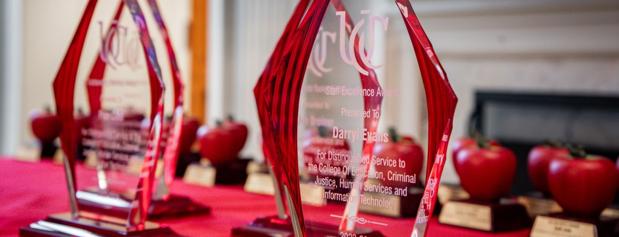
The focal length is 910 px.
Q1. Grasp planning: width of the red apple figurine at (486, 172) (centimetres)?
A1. approximately 7.5 centimetres

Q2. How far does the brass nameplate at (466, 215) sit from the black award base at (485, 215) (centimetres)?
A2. approximately 2.5 centimetres

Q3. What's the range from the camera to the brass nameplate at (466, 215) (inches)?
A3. approximately 43.9 inches

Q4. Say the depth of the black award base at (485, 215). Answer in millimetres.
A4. approximately 1102 millimetres

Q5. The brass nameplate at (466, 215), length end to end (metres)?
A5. approximately 0.062 metres

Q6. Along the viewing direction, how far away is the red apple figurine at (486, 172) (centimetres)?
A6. approximately 111.4 centimetres

